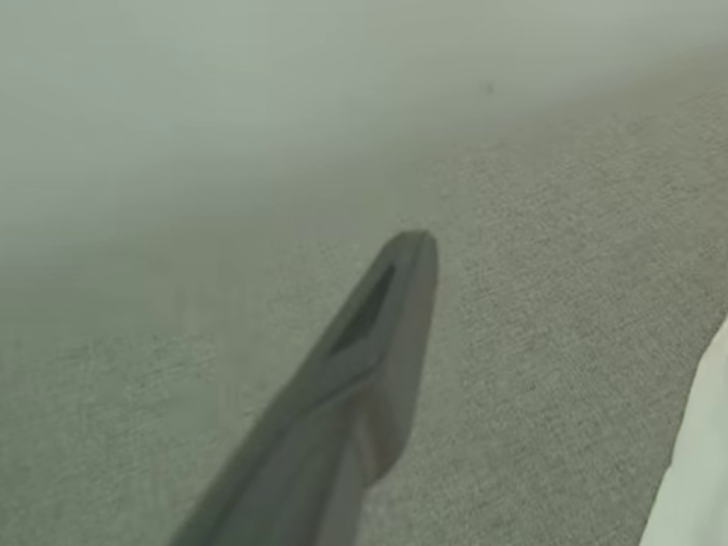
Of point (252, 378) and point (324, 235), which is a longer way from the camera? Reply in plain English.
That would be point (324, 235).

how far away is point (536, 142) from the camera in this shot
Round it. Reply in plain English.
I'd say 0.34 m.

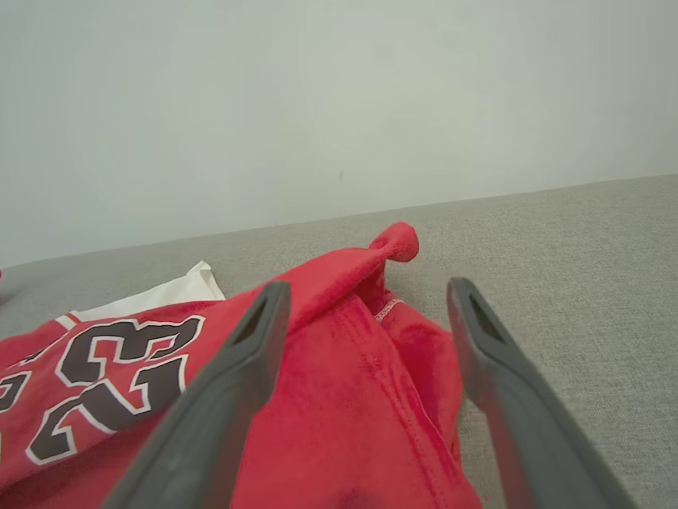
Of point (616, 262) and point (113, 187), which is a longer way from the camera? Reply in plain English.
That would be point (113, 187).

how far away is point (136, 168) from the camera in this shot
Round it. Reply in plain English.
I'd say 0.71 m.

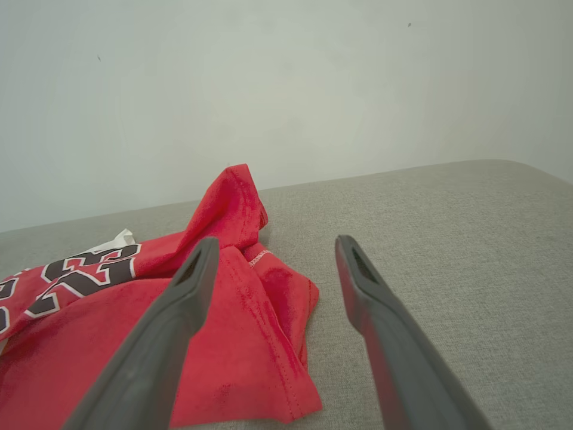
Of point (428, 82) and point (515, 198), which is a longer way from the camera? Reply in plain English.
That would be point (428, 82).

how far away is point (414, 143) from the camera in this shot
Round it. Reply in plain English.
I'd say 0.62 m.

